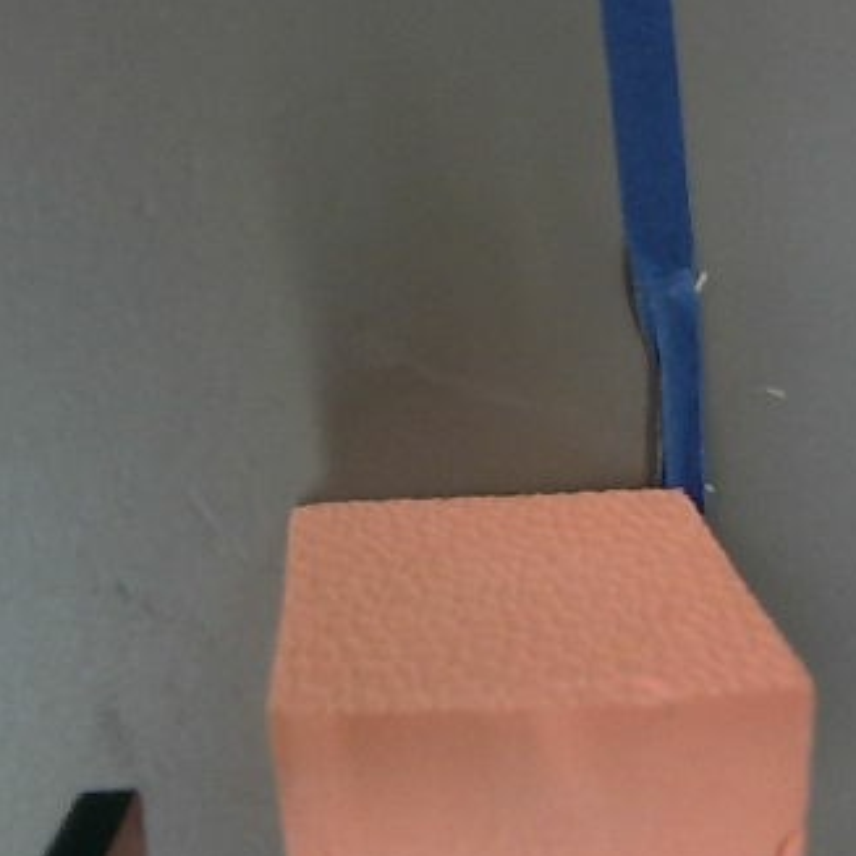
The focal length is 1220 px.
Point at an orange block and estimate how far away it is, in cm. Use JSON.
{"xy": [543, 710], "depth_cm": 12.7}
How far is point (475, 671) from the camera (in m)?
0.13
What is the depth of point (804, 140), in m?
0.17
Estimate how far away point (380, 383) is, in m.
0.18
